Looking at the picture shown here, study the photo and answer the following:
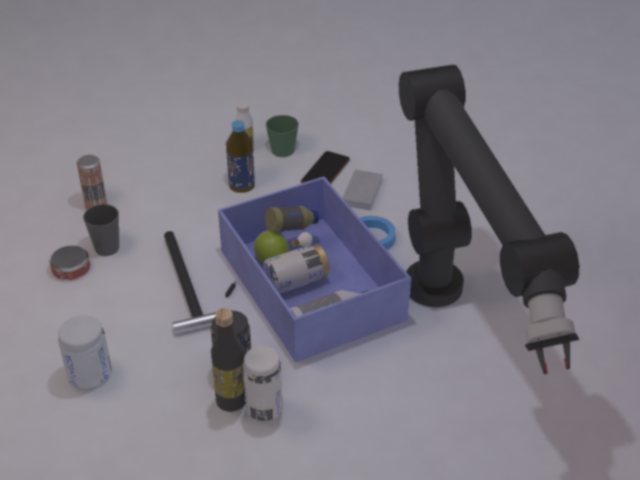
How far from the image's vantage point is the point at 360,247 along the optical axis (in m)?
2.185

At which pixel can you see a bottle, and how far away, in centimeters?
(240, 159), 235.3 centimeters

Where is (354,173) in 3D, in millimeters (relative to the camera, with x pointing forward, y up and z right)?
(2443, 162, 84)

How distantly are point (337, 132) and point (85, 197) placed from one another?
678 mm

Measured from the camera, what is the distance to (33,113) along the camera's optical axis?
268.4 centimetres

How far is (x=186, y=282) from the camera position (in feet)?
7.022

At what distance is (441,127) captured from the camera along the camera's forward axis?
1.874 metres

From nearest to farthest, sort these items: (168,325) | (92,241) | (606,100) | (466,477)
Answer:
(466,477)
(168,325)
(92,241)
(606,100)

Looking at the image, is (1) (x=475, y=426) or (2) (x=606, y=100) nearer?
(1) (x=475, y=426)

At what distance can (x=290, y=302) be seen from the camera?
6.974ft

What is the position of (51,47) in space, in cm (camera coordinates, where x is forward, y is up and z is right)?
(295.1, 56.6, -79.0)

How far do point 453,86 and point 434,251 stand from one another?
33.8 centimetres

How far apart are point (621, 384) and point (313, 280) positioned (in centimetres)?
65.9

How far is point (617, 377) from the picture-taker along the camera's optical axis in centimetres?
196.8

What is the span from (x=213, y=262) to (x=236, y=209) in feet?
0.434

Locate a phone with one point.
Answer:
[327,167]

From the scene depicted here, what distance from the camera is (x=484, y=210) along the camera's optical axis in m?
1.786

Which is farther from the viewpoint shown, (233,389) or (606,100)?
(606,100)

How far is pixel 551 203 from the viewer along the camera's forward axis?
2.386 m
